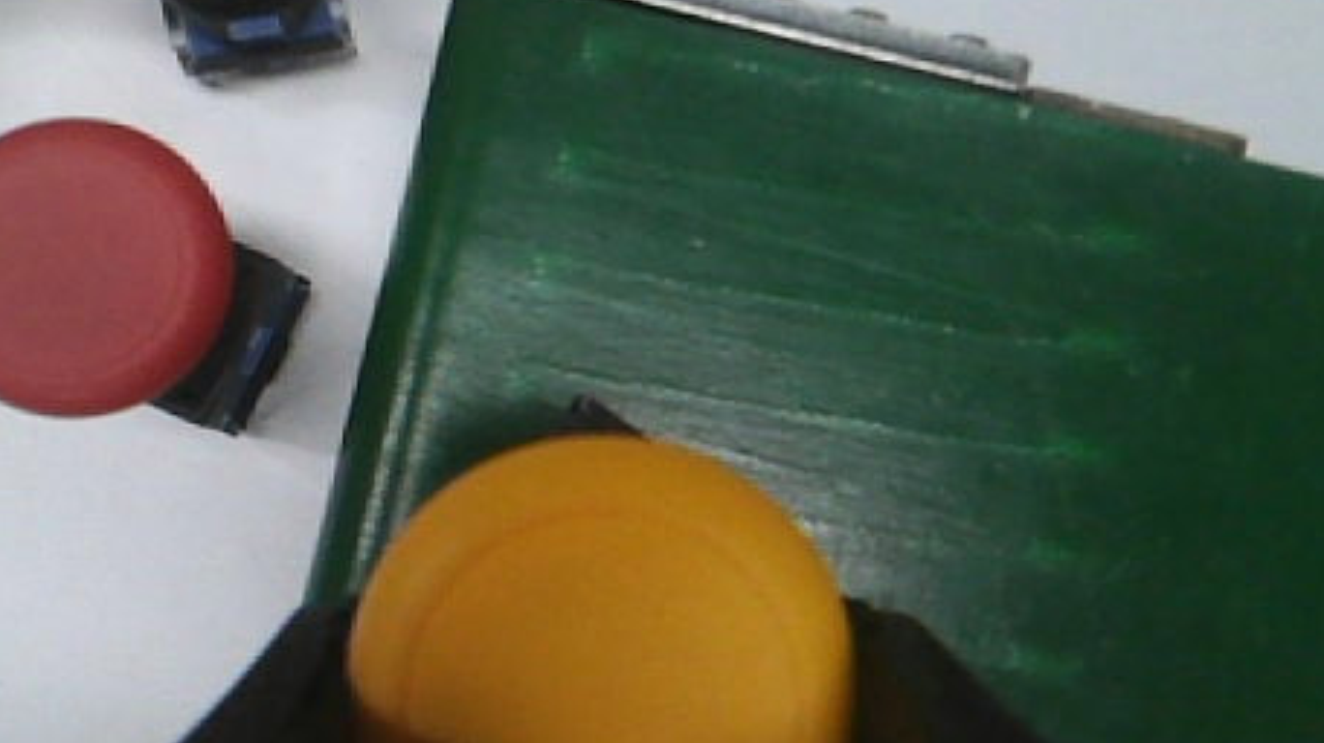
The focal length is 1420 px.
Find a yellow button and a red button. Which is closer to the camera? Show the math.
Yellow button: at (605, 648), depth: about 11.1 cm
Red button: at (76, 256), depth: about 17.9 cm
Compare the depths: 11.1 < 17.9
Closer to the camera: yellow button
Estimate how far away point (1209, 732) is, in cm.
19.4
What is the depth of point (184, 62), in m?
0.24
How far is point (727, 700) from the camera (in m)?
0.11
